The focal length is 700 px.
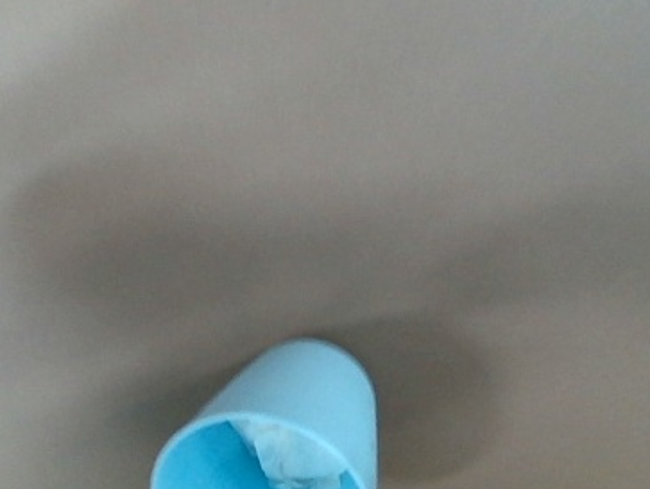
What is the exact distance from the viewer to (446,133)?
256 mm

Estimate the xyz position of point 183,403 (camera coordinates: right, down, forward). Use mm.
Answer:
(-63, 71, 302)

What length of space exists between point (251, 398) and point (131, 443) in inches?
5.10

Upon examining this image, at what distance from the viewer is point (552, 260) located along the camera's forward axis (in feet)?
0.858

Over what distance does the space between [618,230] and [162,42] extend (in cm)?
18.3

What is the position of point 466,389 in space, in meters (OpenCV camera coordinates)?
(0.057, 0.059, 0.280)

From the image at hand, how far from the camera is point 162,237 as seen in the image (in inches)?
11.21

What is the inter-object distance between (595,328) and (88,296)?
8.17 inches

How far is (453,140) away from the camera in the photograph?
25.6 cm

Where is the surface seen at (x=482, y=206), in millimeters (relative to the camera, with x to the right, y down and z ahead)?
(58, -14, 260)

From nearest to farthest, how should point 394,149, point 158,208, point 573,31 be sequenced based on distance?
point 573,31
point 394,149
point 158,208

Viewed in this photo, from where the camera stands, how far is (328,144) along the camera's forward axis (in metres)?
0.263

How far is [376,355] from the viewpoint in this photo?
0.928 feet

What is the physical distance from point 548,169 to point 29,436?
26.1 centimetres

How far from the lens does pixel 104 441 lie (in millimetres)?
316

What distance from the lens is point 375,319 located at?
0.915 feet

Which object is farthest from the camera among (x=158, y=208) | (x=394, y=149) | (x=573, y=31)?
(x=158, y=208)

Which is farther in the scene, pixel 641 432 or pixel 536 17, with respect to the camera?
pixel 641 432

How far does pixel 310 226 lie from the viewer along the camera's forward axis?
27.3 cm

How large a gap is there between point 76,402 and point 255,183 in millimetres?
137

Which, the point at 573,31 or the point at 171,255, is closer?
the point at 573,31

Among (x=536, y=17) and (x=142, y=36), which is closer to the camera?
(x=536, y=17)

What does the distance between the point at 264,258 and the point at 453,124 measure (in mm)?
90
